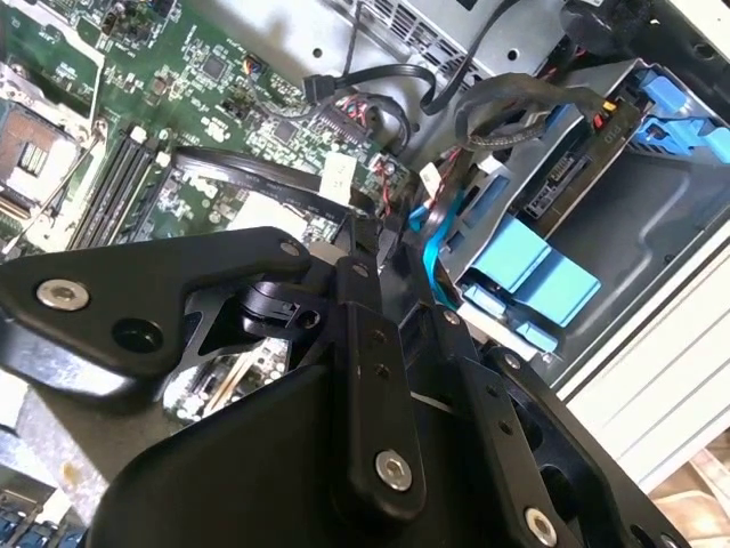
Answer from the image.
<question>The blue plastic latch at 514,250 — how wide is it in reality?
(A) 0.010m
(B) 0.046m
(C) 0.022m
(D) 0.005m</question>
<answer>(C)</answer>
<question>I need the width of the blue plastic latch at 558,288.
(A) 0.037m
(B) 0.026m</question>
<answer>(B)</answer>
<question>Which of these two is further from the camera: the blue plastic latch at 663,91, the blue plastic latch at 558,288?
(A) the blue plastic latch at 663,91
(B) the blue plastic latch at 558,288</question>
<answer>(B)</answer>
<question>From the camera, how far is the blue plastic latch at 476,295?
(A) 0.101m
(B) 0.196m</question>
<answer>(B)</answer>
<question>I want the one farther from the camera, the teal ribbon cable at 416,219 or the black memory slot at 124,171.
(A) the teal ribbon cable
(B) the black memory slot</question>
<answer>(B)</answer>
